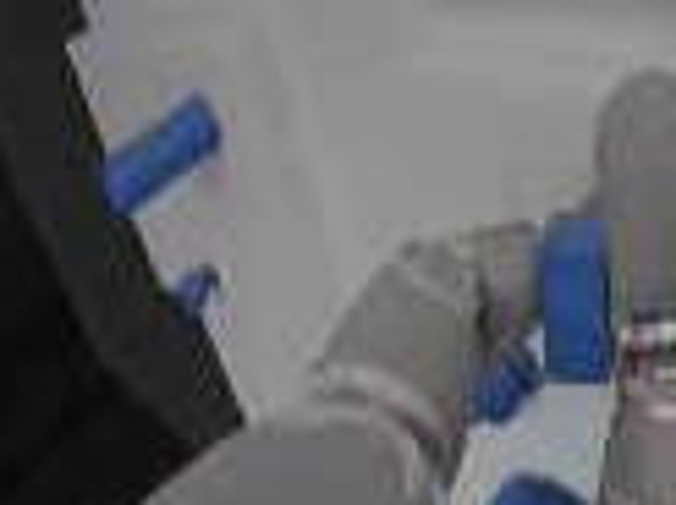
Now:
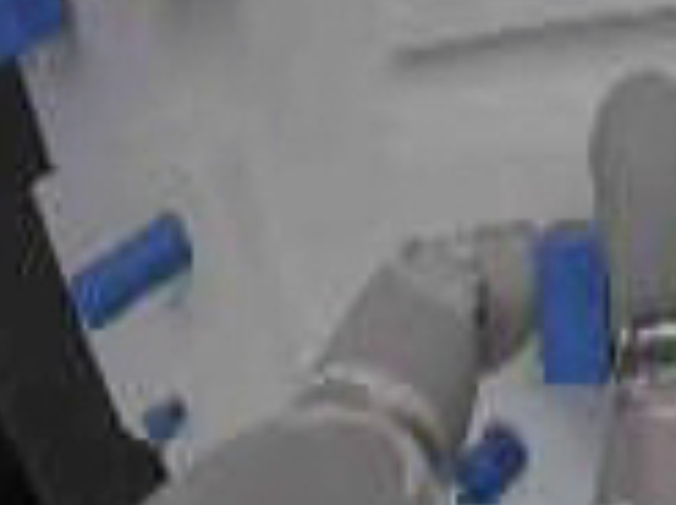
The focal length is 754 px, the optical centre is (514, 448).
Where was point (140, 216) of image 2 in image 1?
[171, 97]
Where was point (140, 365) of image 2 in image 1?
[175, 237]
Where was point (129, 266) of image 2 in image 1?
[160, 150]
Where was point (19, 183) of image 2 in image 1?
[56, 38]
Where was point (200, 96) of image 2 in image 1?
out of view
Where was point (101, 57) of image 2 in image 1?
out of view
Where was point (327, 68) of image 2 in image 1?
out of view
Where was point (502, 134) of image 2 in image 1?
[529, 79]
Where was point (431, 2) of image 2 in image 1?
out of view
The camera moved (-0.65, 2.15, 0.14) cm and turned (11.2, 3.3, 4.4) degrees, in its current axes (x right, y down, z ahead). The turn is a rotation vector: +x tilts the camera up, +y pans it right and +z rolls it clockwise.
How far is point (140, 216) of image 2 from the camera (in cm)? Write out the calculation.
In image 1: (171, 97)
Lens distortion: too large to triangulate
Depth by eye ≈ 21.8 cm
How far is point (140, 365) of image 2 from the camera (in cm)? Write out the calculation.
In image 1: (175, 237)
Lens distortion: too large to triangulate
Depth by eye ≈ 25.9 cm
